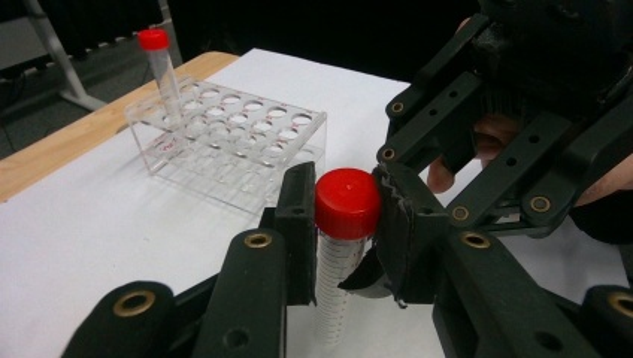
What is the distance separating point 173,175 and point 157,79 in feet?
0.301

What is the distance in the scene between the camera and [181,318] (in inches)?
2.48

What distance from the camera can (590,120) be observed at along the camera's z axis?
10.3 cm

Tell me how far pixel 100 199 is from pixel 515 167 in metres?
0.324

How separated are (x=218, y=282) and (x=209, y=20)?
150.3cm

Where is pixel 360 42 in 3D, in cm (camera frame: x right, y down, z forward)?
(12.8, -40.0, 94.3)

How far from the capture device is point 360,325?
0.716ft

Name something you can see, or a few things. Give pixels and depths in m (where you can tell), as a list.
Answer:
- red cap (347, 203): 0.083 m
- clear plastic rack (232, 134)

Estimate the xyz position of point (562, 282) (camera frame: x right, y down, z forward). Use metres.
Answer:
(0.186, 0.078, 0.244)

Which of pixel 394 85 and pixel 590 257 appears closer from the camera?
pixel 590 257

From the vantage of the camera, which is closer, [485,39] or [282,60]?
[485,39]

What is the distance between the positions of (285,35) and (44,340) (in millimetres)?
1134

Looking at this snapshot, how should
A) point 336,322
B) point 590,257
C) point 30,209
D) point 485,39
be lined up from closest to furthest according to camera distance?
1. point 485,39
2. point 336,322
3. point 590,257
4. point 30,209

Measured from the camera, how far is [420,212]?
0.072 meters

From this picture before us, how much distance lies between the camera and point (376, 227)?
90mm

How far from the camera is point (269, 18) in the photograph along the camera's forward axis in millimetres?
1164

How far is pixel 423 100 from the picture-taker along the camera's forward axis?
0.448ft

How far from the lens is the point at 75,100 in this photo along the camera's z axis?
1504 millimetres
